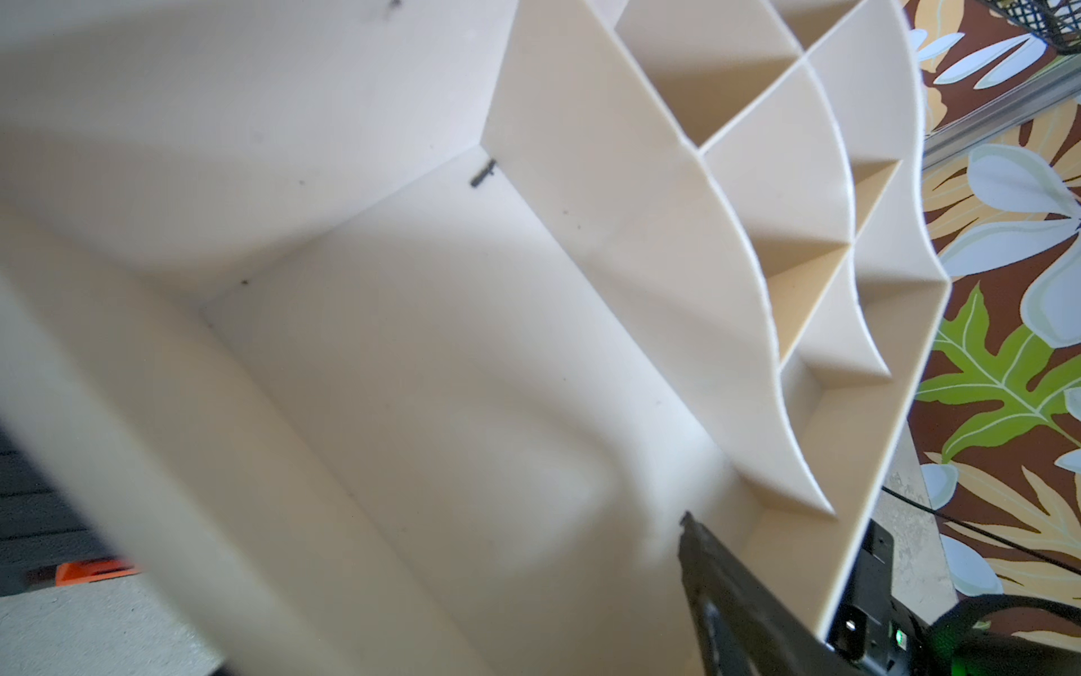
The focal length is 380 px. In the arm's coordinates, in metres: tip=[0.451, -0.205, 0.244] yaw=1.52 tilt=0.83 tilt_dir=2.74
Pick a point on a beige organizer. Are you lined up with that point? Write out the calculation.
Beige organizer: at (392, 397)
Going straight down, the gripper lands at: (537, 546)
Gap right in the image ≈ -0.038 m
Gap up in the image ≈ 0.032 m
Image right, in the arm's axes = (cos(yaw), sin(yaw)) = (cos(1.52), sin(1.52)) = (0.051, 0.999)
Image up, in the arm's axes = (-sin(yaw), cos(yaw)) = (-0.999, 0.051)
Move = gap right × image right + gap up × image up = -0.038 × (0.051, 0.999) + 0.032 × (-0.999, 0.051) = (-0.034, -0.036) m
Goal = tip + move = (0.451, -0.205) + (-0.034, -0.036) = (0.417, -0.241) m
Distance to move = √((-0.034)² + (-0.036)²) = 0.050 m
Lined up (within 0.02 m)? 0.050 ≥ 0.02, so no
